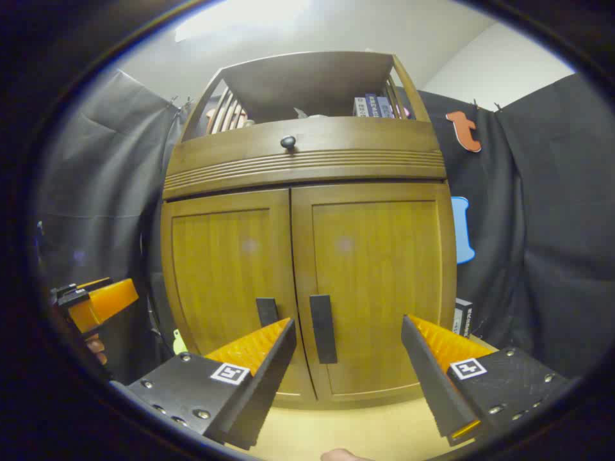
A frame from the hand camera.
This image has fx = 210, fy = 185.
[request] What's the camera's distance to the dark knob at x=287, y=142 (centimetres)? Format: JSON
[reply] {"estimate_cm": 36.5}
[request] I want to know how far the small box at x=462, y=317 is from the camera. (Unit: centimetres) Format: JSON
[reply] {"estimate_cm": 32.9}
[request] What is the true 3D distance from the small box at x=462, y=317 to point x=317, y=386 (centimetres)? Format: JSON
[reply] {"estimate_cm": 38.0}
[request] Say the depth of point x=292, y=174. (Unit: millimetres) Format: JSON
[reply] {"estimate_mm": 376}
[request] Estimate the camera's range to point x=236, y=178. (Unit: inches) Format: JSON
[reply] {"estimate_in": 15.5}
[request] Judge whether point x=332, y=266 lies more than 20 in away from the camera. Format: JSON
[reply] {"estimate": false}
